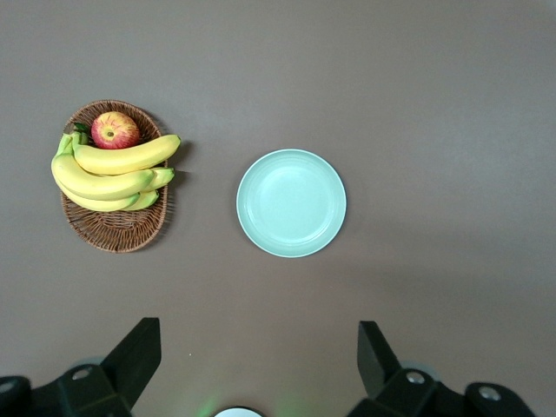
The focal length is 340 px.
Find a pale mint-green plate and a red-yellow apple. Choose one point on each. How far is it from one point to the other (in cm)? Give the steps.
Pale mint-green plate: at (290, 203), depth: about 63.2 cm
Red-yellow apple: at (115, 130), depth: about 56.4 cm
Gap across the image: about 32.1 cm
Depth gap = 63.2 - 56.4 = 6.8 cm
Distance = sqrt(gap across the image^2 + depth gap^2) = sqrt(32.1^2 + 6.8^2) = 32.8 cm
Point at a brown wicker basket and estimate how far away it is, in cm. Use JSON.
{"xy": [116, 232], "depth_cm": 65.5}
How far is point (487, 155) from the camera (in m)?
0.602
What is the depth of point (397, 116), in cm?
60.2
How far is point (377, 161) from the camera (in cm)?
61.5
